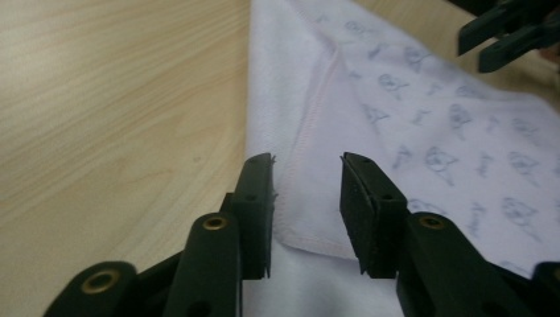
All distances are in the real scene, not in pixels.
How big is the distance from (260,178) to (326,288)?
61 millimetres

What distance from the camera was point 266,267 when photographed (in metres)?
0.08

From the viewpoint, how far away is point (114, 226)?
12.7 cm

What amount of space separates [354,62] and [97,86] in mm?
193

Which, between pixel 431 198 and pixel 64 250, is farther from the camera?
pixel 431 198

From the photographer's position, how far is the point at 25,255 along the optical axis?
112mm

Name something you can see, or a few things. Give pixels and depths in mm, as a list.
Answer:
- stitched hem [311,126]: 184 mm

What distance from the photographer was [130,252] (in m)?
0.12

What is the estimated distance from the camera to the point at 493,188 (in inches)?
8.22

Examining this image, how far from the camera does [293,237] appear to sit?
0.13m

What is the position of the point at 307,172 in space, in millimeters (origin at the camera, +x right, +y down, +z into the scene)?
(15, 8, 163)

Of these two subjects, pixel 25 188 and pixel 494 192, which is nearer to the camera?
pixel 25 188

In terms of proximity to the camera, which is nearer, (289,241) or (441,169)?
(289,241)

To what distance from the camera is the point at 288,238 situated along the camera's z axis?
127 millimetres

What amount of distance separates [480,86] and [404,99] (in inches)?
3.97

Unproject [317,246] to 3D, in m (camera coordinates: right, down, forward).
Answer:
(0.017, 0.039, 0.127)

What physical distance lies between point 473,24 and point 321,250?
0.843 ft

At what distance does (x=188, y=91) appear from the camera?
0.598 ft
